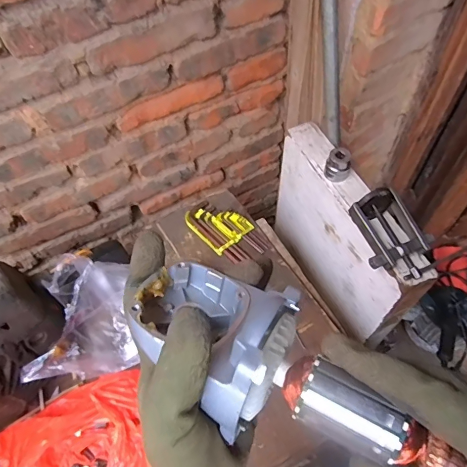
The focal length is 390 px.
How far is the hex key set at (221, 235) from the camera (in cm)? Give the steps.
Edges: (196, 205), (253, 258)
Physical size ≈ 14.9 cm
Apparent size = √((253 - 196)² + (258 - 205)²) = 78 px
Distance from the camera = focal length × physical size / apparent size = 390 × 14.9 / 78 = 74.5 cm
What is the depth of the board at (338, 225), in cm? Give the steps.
Edges: (287, 131), (411, 307)
Physical size ≈ 40.9 cm
Apparent size = √((411 - 287)² + (307 - 131)²) = 215 px
Distance from the camera = focal length × physical size / apparent size = 390 × 40.9 / 215 = 74.2 cm
